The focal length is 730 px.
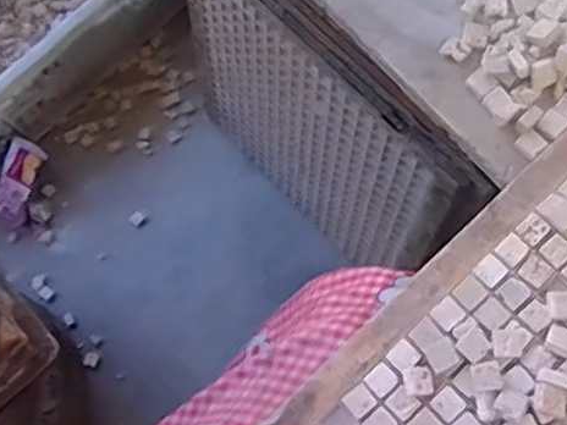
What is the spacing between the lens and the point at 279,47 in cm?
72.2

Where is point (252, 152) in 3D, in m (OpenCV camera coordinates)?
(-0.041, -0.083, 1.002)

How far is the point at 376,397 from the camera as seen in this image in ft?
1.342

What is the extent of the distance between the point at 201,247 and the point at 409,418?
0.627 metres

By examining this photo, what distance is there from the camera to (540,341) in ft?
1.306

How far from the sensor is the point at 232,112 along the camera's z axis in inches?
38.33

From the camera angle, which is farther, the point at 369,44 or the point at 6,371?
the point at 6,371

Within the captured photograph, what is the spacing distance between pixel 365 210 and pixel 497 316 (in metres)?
0.399

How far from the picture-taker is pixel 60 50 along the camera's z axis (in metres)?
0.983

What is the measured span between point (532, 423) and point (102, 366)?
677 millimetres

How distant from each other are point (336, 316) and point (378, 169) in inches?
10.25

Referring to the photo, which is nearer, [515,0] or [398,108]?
[515,0]

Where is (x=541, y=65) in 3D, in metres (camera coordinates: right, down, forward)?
(0.159, -0.091, 0.438)

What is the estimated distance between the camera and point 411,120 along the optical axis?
0.628 m

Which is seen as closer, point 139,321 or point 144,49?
point 139,321

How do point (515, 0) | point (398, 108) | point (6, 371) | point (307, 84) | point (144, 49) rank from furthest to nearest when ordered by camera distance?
point (144, 49) → point (307, 84) → point (398, 108) → point (6, 371) → point (515, 0)

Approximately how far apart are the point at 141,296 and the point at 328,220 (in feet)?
0.892

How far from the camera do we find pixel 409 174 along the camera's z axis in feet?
2.158

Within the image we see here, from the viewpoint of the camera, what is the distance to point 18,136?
103.7 centimetres

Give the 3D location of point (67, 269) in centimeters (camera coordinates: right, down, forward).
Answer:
(-28.7, 7.6, 100.3)

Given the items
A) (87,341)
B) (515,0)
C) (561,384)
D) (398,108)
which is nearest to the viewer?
(561,384)

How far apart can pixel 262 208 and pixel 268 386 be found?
21.93 inches

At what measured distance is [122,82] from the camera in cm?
109.4
